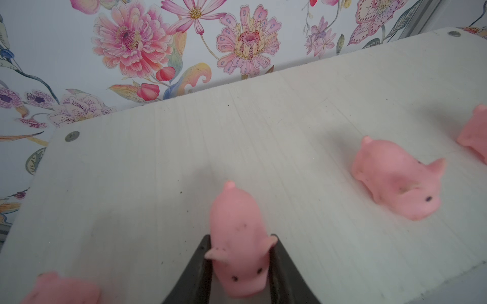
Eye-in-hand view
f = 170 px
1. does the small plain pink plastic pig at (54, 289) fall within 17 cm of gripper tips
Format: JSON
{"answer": true}
